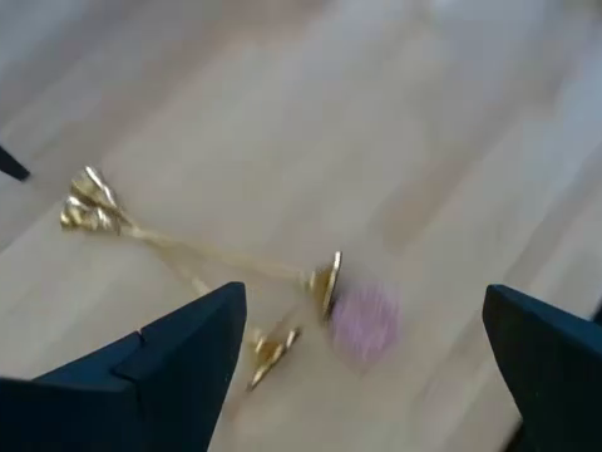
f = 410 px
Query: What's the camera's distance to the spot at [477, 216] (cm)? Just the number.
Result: 40.8
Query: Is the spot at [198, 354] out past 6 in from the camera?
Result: Nope.
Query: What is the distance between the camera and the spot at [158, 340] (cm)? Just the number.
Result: 7.2
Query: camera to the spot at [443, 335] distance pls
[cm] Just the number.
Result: 38.2
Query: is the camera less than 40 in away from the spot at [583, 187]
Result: Yep.
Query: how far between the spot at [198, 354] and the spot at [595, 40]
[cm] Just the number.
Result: 58.5
